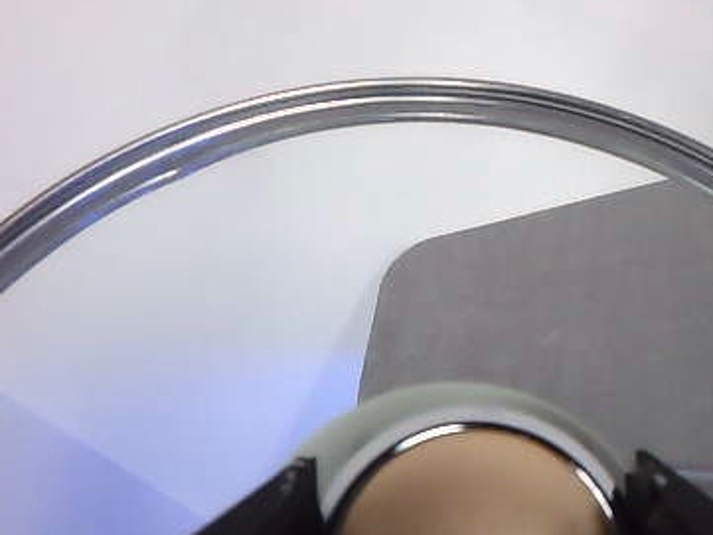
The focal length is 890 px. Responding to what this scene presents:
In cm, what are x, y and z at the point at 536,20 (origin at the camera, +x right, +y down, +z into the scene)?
(13.8, -19.0, 68.6)

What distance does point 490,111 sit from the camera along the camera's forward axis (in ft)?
0.605

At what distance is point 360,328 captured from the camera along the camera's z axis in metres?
0.878

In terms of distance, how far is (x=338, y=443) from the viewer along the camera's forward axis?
0.129 meters

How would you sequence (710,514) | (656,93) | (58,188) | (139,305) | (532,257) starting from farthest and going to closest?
1. (139,305)
2. (532,257)
3. (656,93)
4. (58,188)
5. (710,514)

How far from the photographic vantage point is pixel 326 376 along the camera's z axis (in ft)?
2.956

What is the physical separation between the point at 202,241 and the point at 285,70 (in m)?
0.207

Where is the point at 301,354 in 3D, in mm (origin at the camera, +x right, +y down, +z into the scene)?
(-54, 87, 903)

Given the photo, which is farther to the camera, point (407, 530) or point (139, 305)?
point (139, 305)

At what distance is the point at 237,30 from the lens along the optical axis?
0.742 m

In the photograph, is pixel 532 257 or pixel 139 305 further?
pixel 139 305

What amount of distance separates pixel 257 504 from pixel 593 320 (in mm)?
655

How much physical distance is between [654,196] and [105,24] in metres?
0.480

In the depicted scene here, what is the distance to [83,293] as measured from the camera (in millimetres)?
929

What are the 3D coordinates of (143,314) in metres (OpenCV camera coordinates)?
(-0.210, 0.048, 0.930)

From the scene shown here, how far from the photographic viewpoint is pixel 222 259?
2.926ft

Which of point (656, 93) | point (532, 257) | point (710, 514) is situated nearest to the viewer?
point (710, 514)

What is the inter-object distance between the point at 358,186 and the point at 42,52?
27.9 centimetres

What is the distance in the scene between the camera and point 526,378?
29.21 inches

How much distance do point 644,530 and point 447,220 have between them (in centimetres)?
72.8

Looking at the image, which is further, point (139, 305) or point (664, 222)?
point (139, 305)

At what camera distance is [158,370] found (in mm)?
948

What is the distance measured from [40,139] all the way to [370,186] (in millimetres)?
287
